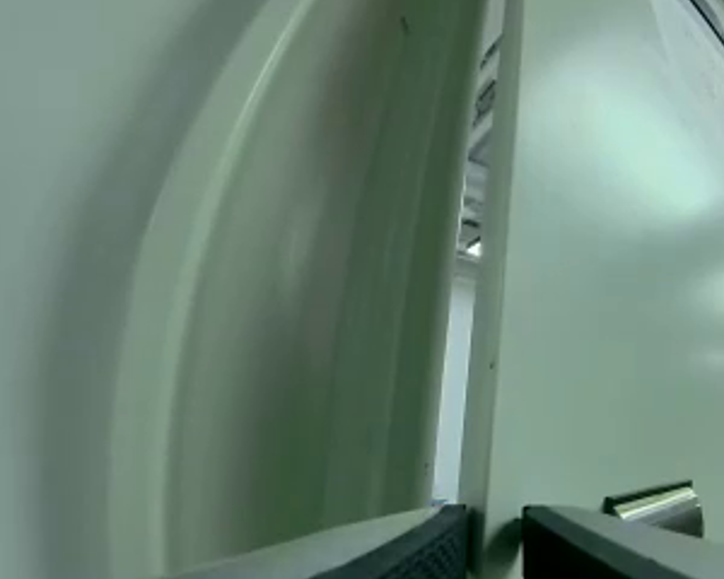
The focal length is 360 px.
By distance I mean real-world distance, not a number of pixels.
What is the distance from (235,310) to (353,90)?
11.4cm

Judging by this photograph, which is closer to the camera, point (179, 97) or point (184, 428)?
point (184, 428)

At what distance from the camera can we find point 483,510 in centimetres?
9.6

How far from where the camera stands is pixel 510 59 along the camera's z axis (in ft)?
0.450

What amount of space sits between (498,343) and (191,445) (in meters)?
0.109

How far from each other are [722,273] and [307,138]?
0.255 metres

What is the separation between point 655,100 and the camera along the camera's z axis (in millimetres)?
165

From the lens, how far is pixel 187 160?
137mm

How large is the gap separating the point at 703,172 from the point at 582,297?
181mm

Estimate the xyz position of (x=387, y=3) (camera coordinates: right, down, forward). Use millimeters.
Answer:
(4, -167, 192)

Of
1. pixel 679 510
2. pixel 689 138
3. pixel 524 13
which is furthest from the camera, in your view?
pixel 689 138

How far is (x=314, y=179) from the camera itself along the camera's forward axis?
157mm

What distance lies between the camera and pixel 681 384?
0.121 m

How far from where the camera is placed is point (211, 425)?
0.125 metres

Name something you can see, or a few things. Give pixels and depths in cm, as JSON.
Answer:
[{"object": "door", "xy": [655, 254], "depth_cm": 13.2}]

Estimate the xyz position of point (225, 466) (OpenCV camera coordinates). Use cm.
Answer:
(-5.1, 6.0, 12.4)

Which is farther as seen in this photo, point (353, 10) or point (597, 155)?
point (353, 10)

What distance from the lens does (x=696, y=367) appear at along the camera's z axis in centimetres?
12.9
